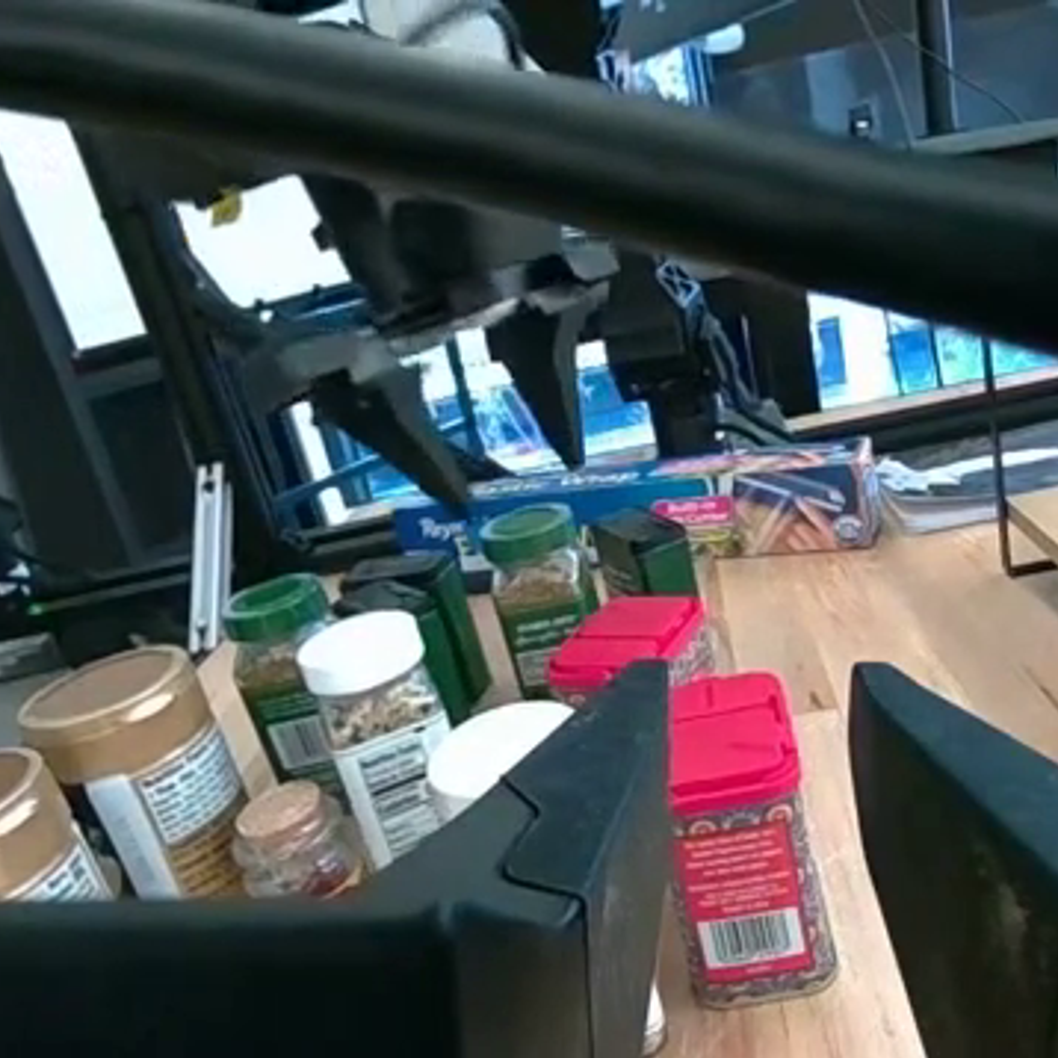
In a photo editor, should I drag the red-lidded jar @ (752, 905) right or left to bring it horizontally closer to the lid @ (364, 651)?
Answer:
Left
If this photo were flipped top-to-bottom, would the lid appear to the right or left of the red-lidded jar?
Answer:
Left
In a y-up frame laid over the photo, is the y component of the offset vector from the lid toward the red-lidded jar positive or negative?
Answer:
Negative
